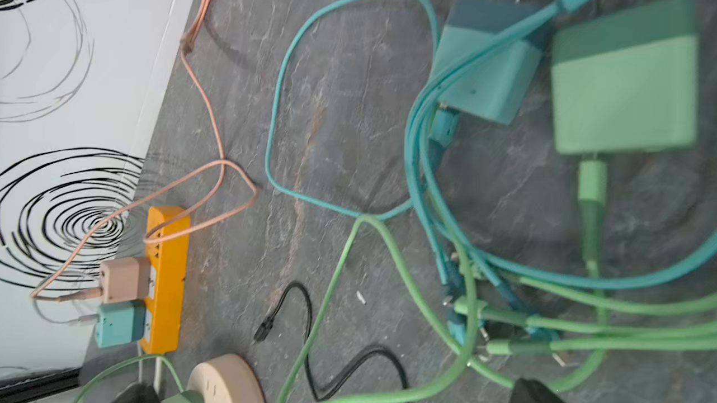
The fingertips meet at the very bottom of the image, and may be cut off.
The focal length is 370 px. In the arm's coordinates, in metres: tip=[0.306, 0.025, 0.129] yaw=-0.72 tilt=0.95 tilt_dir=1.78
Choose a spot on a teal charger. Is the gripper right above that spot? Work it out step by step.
Teal charger: at (489, 67)
Spot straight below the gripper: (504, 315)
Offset right in the image ≈ -0.001 m
Offset up in the image ≈ 0.101 m
Image right, in the arm's axes = (cos(yaw), sin(yaw)) = (cos(-0.72), sin(-0.72)) = (0.752, -0.659)
Image up, in the arm's axes = (-sin(yaw), cos(yaw)) = (0.659, 0.752)
Move = offset right × image right + offset up × image up = -0.001 × (0.752, -0.659) + 0.101 × (0.659, 0.752) = (0.066, 0.077) m
New position = tip + move = (0.306, 0.025) + (0.066, 0.077) = (0.372, 0.102) m
Length of the move = √(0.066² + 0.077²) = 0.101 m
Lined up (within 0.02 m)? 0.101 ≥ 0.02, so no
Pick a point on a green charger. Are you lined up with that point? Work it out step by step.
Green charger: at (623, 85)
Spot straight below the gripper: (504, 315)
Offset right in the image ≈ 0.045 m
Offset up in the image ≈ 0.083 m
Image right, in the arm's axes = (cos(yaw), sin(yaw)) = (cos(-0.72), sin(-0.72)) = (0.752, -0.659)
Image up, in the arm's axes = (-sin(yaw), cos(yaw)) = (0.659, 0.752)
Move = offset right × image right + offset up × image up = 0.045 × (0.752, -0.659) + 0.083 × (0.659, 0.752) = (0.089, 0.033) m
New position = tip + move = (0.306, 0.025) + (0.089, 0.033) = (0.395, 0.058) m
Length of the move = √(0.089² + 0.033²) = 0.095 m
Lined up (within 0.02 m)? 0.095 ≥ 0.02, so no
